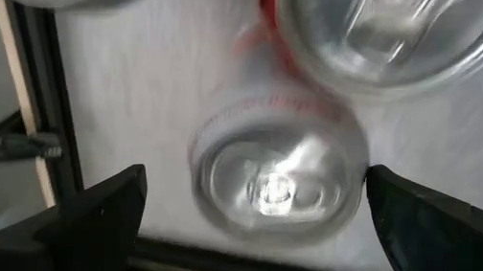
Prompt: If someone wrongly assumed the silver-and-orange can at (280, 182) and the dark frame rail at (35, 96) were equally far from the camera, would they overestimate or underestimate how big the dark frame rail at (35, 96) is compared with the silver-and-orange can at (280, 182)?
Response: Underestimate

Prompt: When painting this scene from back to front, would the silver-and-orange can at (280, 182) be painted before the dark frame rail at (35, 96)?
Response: No

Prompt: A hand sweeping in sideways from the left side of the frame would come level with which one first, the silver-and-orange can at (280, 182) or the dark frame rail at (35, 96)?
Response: The dark frame rail

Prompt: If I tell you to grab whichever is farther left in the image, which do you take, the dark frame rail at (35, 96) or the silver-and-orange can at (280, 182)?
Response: The dark frame rail

